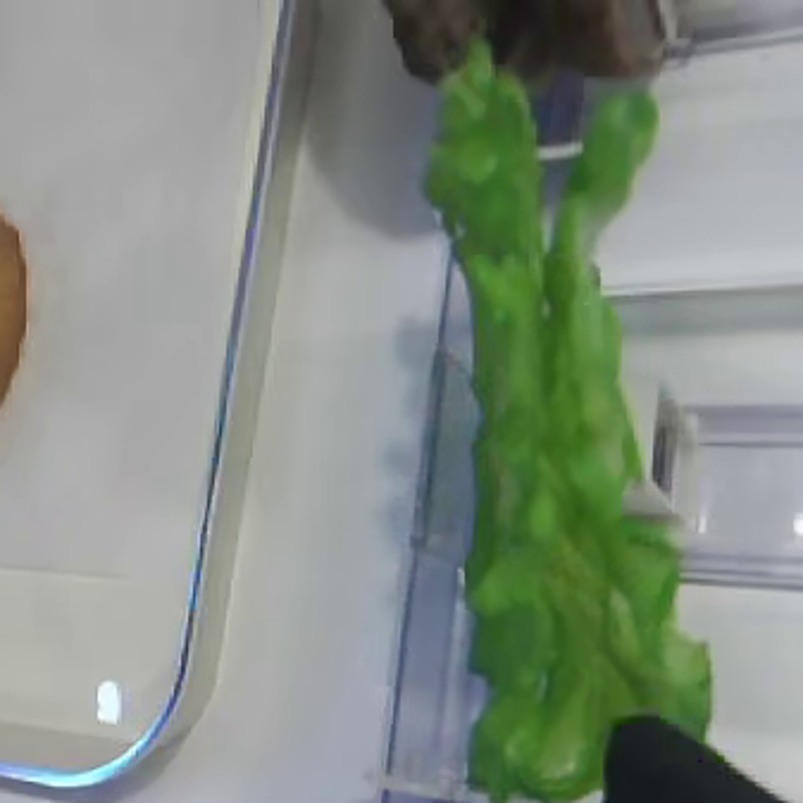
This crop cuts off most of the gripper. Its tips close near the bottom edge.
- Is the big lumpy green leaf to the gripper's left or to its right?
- right
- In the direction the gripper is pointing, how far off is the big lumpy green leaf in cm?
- 2.4 centimetres
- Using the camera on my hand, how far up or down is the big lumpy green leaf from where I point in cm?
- 1.1 centimetres up
